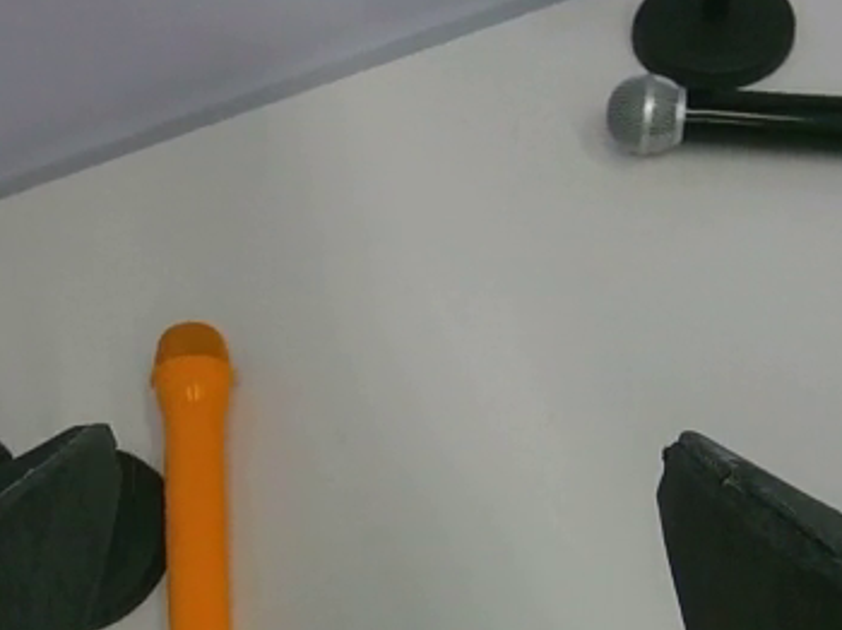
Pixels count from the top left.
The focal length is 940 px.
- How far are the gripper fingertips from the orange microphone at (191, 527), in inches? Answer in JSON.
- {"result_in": 14.9}
